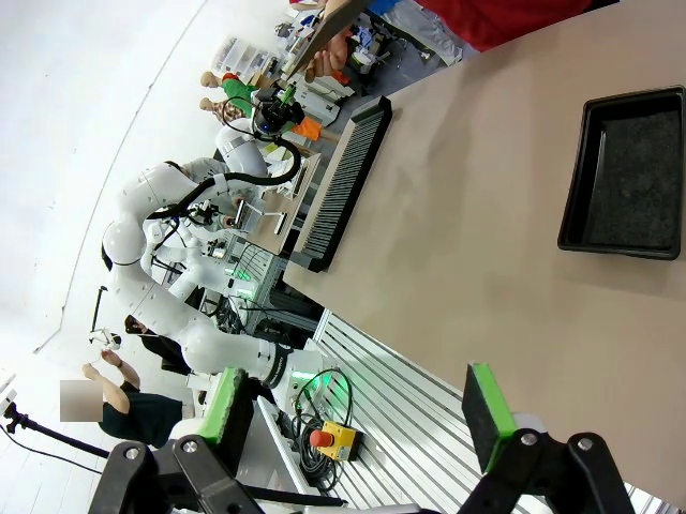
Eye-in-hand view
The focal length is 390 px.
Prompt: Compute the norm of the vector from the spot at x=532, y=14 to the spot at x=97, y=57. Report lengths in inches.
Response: 214.0 in

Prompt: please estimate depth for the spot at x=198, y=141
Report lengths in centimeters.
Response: 480.7 cm

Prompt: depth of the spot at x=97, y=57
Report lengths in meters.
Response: 3.857 m

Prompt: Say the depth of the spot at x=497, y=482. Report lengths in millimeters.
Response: 76 mm

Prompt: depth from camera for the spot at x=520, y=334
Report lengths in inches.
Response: 15.7 in

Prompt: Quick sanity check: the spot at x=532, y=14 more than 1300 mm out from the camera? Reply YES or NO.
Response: NO

